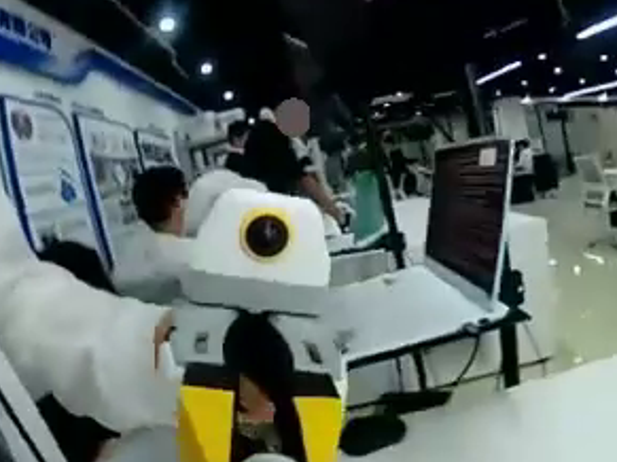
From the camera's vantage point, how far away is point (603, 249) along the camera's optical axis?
3953 mm

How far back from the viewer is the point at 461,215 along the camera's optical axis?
2.330 ft

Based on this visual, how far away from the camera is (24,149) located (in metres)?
2.097

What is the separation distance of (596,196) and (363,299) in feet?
14.502

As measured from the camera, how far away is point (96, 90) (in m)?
3.105

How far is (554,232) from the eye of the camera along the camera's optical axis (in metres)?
5.037

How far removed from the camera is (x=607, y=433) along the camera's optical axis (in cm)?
44.3

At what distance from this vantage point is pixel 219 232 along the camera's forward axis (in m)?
0.234

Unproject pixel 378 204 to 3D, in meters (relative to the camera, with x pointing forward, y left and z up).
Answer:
(1.595, -0.249, 0.099)

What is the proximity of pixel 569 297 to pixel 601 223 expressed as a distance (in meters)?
1.815

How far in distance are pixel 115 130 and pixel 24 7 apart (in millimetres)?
1271

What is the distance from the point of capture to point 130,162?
3375 mm

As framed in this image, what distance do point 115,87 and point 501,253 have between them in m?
3.658

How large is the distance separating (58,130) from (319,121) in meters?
1.822

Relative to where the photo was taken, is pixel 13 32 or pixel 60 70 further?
pixel 60 70

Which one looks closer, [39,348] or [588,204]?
[39,348]

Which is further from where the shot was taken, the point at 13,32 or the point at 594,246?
the point at 594,246

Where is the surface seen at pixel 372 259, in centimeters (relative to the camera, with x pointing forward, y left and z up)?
(162.5, -23.2, -10.1)

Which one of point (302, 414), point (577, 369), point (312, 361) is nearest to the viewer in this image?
point (302, 414)

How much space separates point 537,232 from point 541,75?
471.2cm

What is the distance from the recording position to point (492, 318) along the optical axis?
561 mm

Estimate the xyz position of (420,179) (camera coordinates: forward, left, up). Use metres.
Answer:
(4.834, -1.232, 0.599)

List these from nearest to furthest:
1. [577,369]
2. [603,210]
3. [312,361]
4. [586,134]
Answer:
[312,361]
[577,369]
[603,210]
[586,134]
